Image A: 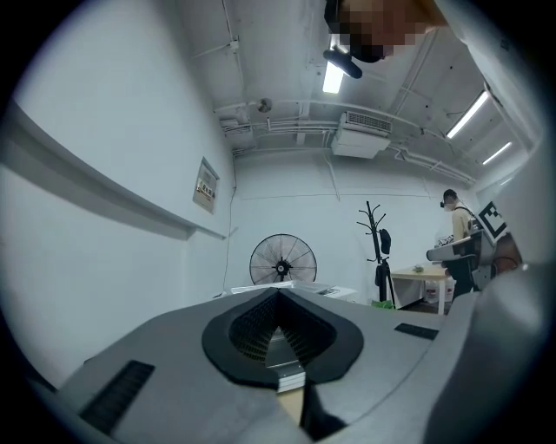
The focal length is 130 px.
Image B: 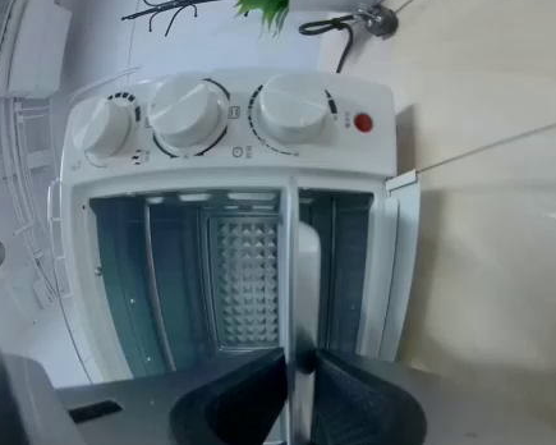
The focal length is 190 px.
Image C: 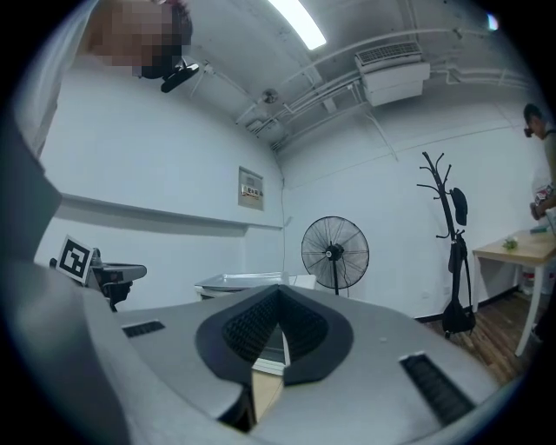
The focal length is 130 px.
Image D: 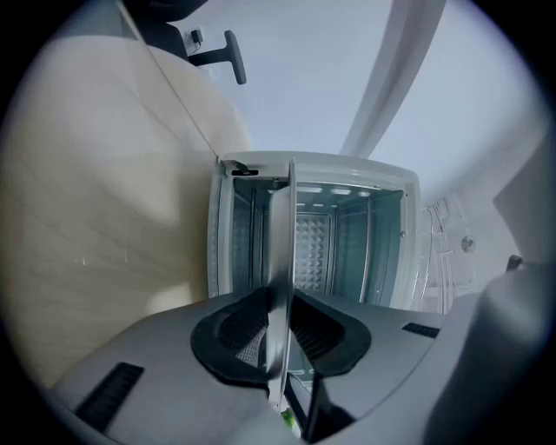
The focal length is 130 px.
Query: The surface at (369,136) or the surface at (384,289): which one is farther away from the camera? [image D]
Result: surface at (369,136)
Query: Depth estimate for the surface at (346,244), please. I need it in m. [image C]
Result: 1.25
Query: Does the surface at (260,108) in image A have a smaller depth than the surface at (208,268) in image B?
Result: Nope
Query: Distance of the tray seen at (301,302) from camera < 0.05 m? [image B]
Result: Nope
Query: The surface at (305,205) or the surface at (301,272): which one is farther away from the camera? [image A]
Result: surface at (305,205)
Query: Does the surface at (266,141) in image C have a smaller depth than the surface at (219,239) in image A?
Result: Nope
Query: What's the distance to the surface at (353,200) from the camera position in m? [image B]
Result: 0.16
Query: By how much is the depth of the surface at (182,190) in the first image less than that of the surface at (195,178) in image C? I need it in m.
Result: 0.16
